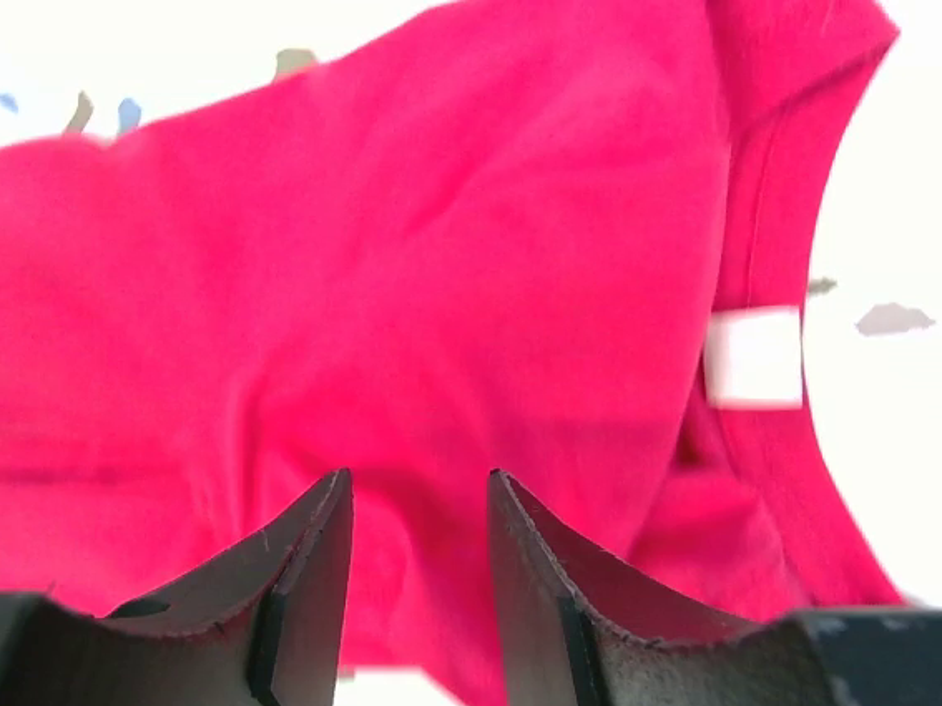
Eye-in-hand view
Input: Is the fingertip distance to the white label shorter than 25 cm? True or false?
Output: true
Input: find the forward offset of the pink fabric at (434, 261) from the fingertips along the approach axis
Output: 4.6 cm
Input: Gripper pointing at the pink fabric with under 1.2 cm of offset from its axis? True or false?
Output: false
